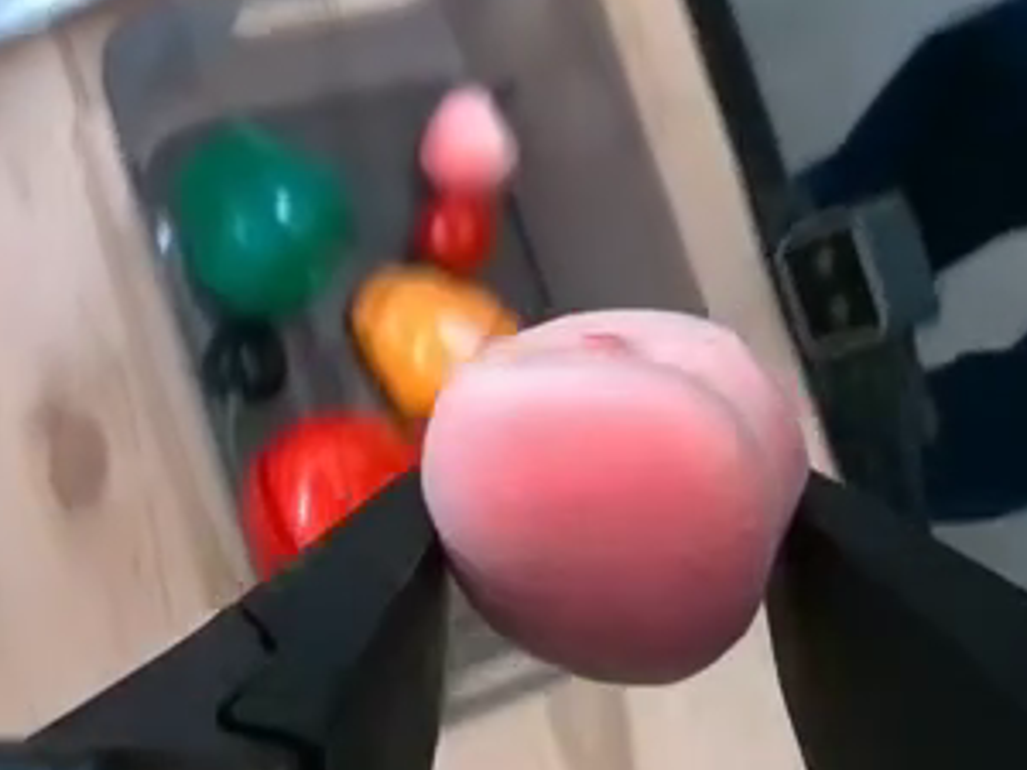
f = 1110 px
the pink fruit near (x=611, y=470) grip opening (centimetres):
2.8
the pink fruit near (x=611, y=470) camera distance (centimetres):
8.3
